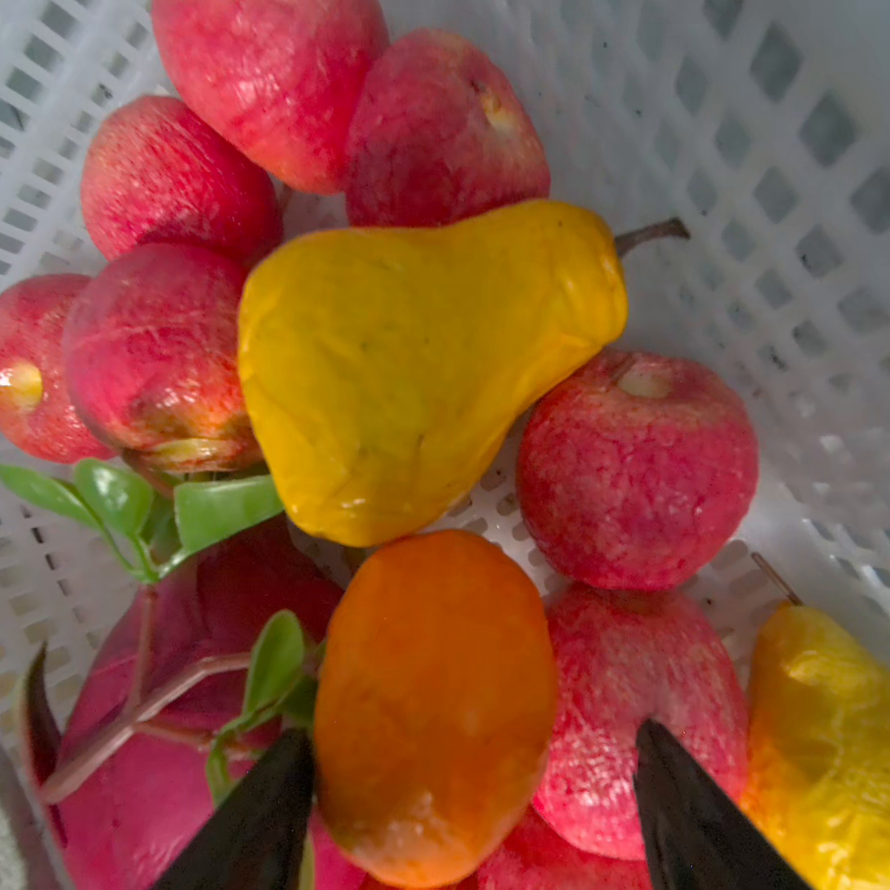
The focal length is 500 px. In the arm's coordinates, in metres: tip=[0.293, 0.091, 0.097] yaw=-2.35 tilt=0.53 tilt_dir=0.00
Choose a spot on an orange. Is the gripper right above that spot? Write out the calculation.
Orange: at (436, 694)
Spot straight below the gripper: (459, 750)
Gap right in the picture ≈ 0.004 m
Gap up in the picture ≈ 0.020 m
Picture right, in the arm's axes = (cos(yaw), sin(yaw)) = (cos(-2.35), sin(-2.35)) = (-0.703, -0.711)
Picture up, in the arm's axes = (-sin(yaw), cos(yaw)) = (0.711, -0.703)
Move = gap right × picture right + gap up × picture up = 0.004 × (-0.703, -0.711) + 0.020 × (0.711, -0.703) = (0.011, -0.017) m
Target = tip + move = (0.293, 0.091) + (0.011, -0.017) = (0.304, 0.074) m
Length of the move = √(0.011² + (-0.017)²) = 0.02025 m
Lined up (within 0.02 m)? 0.02025 ≥ 0.02, so no
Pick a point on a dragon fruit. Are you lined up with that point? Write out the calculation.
Dragon fruit: at (125, 802)
Spot straight below the gripper: (459, 750)
Gap right in the picture ≈ -0.075 m
Gap up in the picture ≈ -0.022 m
Picture right, in the arm's axes = (cos(yaw), sin(yaw)) = (cos(-2.35), sin(-2.35)) = (-0.703, -0.711)
Picture up, in the arm's axes = (-sin(yaw), cos(yaw)) = (0.711, -0.703)
Move = gap right × picture right + gap up × picture up = -0.075 × (-0.703, -0.711) + (-0.022) × (0.711, -0.703) = (0.037, 0.069) m
Target = tip + move = (0.293, 0.091) + (0.037, 0.069) = (0.330, 0.160) m
Length of the move = √(0.037² + 0.069²) = 0.078 m
Lined up (within 0.02 m)? 0.078 ≥ 0.02, so no
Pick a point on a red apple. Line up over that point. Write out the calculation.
Red apple: at (629, 694)
Spot straight below the gripper: (459, 750)
Gap right in the picture ≈ 0.028 m
Gap up in the picture ≈ 0.003 m
Picture right, in the arm's axes = (cos(yaw), sin(yaw)) = (cos(-2.35), sin(-2.35)) = (-0.703, -0.711)
Picture up, in the arm's axes = (-sin(yaw), cos(yaw)) = (0.711, -0.703)
Move = gap right × picture right + gap up × picture up = 0.028 × (-0.703, -0.711) + 0.003 × (0.711, -0.703) = (-0.018, -0.022) m
Target = tip + move = (0.293, 0.091) + (-0.018, -0.022) = (0.275, 0.069) m
Length of the move = √((-0.018)² + (-0.022)²) = 0.028 m
Lined up before the move (within 0.02 m)? 0.028 ≥ 0.02, so no
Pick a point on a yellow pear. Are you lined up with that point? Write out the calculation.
Yellow pear: at (419, 362)
Spot straight below the gripper: (459, 750)
Gap right in the picture ≈ -0.006 m
Gap up in the picture ≈ 0.067 m
Picture right, in the arm's axes = (cos(yaw), sin(yaw)) = (cos(-2.35), sin(-2.35)) = (-0.703, -0.711)
Picture up, in the arm's axes = (-sin(yaw), cos(yaw)) = (0.711, -0.703)
Move = gap right × picture right + gap up × picture up = -0.006 × (-0.703, -0.711) + 0.067 × (0.711, -0.703) = (0.052, -0.043) m
Target = tip + move = (0.293, 0.091) + (0.052, -0.043) = (0.345, 0.048) m
Length of the move = √(0.052² + (-0.043)²) = 0.067 m
Lined up (within 0.02 m)? 0.067 ≥ 0.02, so no
